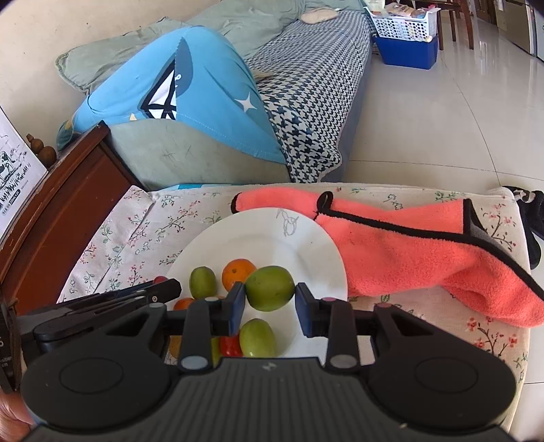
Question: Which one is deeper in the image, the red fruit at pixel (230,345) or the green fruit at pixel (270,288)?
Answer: The red fruit is farther.

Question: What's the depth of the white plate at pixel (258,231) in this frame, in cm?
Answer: Approximately 26.9 centimetres.

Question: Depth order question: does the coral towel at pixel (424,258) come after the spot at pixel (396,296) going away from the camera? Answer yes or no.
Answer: No

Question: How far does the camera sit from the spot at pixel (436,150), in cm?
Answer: I'd say 69.3 centimetres.

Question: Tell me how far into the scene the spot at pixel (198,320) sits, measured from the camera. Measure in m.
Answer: It's about 0.077 metres away.

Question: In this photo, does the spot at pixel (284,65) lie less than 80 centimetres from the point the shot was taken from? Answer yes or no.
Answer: Yes

